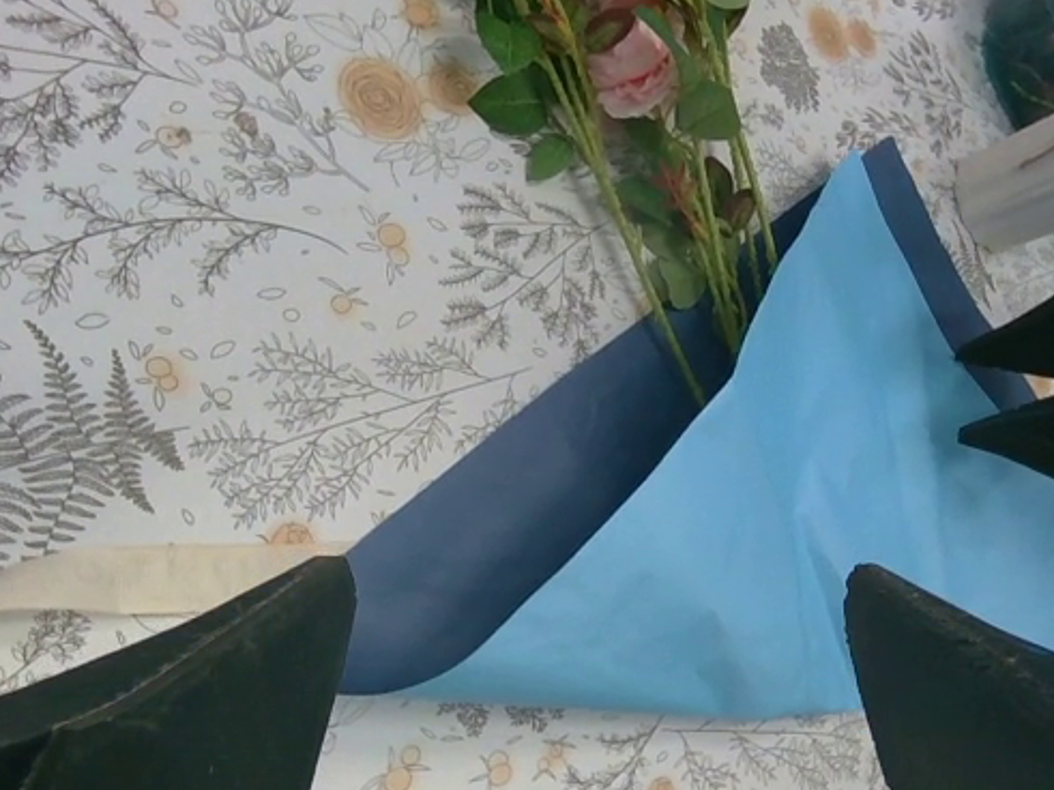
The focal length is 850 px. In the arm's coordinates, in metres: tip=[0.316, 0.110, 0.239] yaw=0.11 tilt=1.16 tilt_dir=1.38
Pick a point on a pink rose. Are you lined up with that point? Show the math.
Pink rose: pixel (632, 74)
Spot straight below the gripper: (278, 613)
Gap right in the image ~ 0.140 m
Gap up in the image ~ 0.270 m
Image right, in the arm's axes = (cos(yaw), sin(yaw)) = (cos(0.11), sin(0.11)) = (0.994, 0.110)
Image up, in the arm's axes = (-sin(yaw), cos(yaw)) = (-0.110, 0.994)
Move = gap right * image right + gap up * image up = 0.140 * (0.994, 0.110) + 0.270 * (-0.110, 0.994) = (0.109, 0.284) m
Target = tip + move = (0.316, 0.110) + (0.109, 0.284) = (0.425, 0.394) m
Length of the move = sqrt(0.109**2 + 0.284**2) = 0.304 m
Lined up (within 0.02 m)? 0.304 >= 0.02, so no
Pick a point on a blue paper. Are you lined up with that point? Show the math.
Blue paper: pixel (823, 466)
Spot straight below the gripper: (278, 613)
Gap right in the image ~ 0.286 m
Gap up in the image ~ 0.089 m
Image right, in the arm's axes = (cos(yaw), sin(yaw)) = (cos(0.11), sin(0.11)) = (0.994, 0.110)
Image up, in the arm's axes = (-sin(yaw), cos(yaw)) = (-0.110, 0.994)
Move = gap right * image right + gap up * image up = 0.286 * (0.994, 0.110) + 0.089 * (-0.110, 0.994) = (0.274, 0.120) m
Target = tip + move = (0.316, 0.110) + (0.274, 0.120) = (0.590, 0.230) m
Length of the move = sqrt(0.274**2 + 0.120**2) = 0.299 m
Lined up (within 0.02 m)? 0.299 >= 0.02, so no
